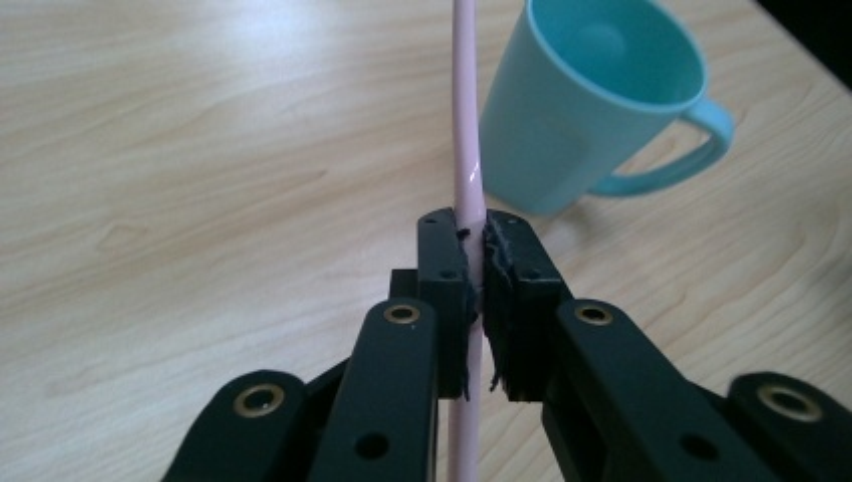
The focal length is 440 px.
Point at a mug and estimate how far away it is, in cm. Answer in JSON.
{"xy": [587, 99], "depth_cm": 18.1}
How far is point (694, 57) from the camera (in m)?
0.206
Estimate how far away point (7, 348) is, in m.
0.171
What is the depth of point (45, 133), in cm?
21.3
